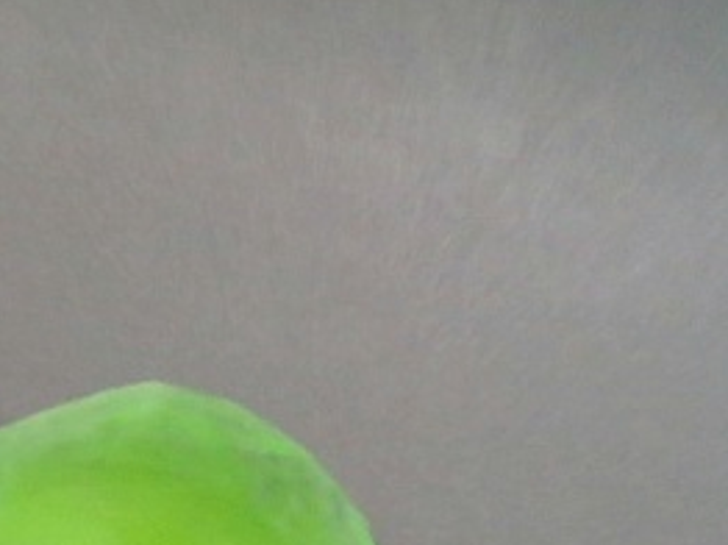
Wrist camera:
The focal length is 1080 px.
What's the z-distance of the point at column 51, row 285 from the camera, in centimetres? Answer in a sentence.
From where the picture was taken, the point at column 51, row 285 is about 26.1 centimetres away.

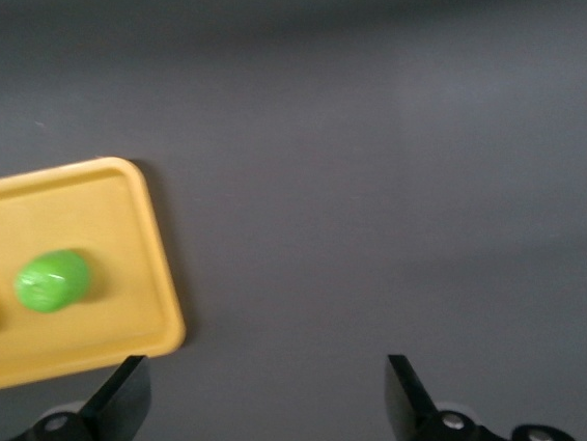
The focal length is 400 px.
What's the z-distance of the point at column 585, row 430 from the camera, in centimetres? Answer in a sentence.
From where the picture was taken, the point at column 585, row 430 is about 62.8 centimetres away.

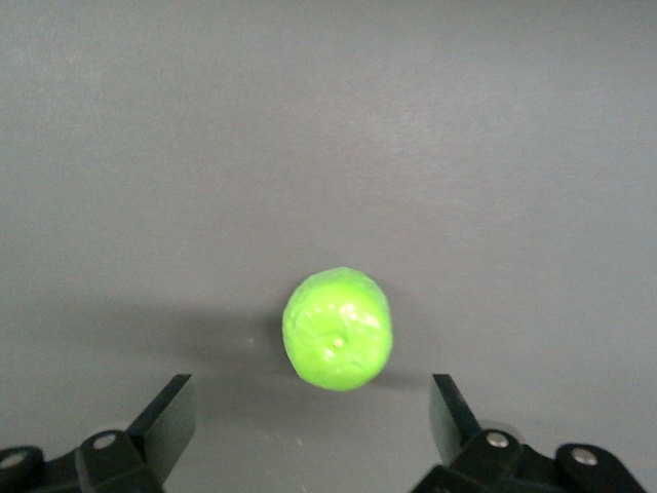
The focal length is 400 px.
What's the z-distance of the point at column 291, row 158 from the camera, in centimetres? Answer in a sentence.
From where the picture was taken, the point at column 291, row 158 is about 28.7 centimetres away.

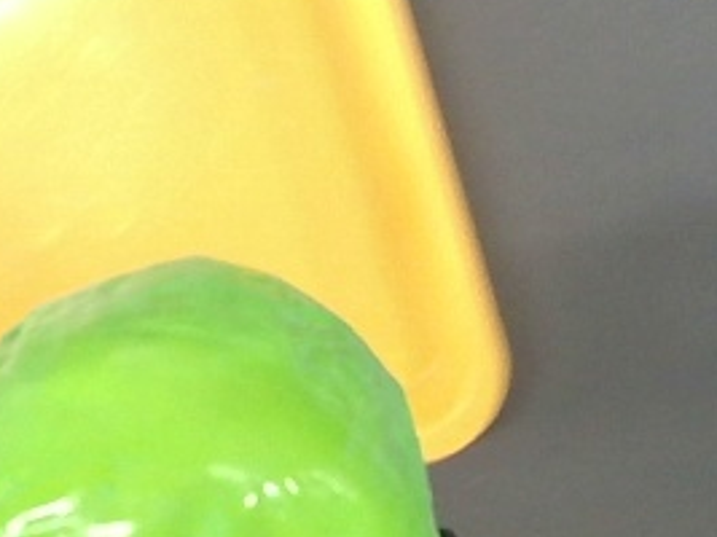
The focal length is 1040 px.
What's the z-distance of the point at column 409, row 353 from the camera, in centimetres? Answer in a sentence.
From where the picture was taken, the point at column 409, row 353 is about 44.9 centimetres away.

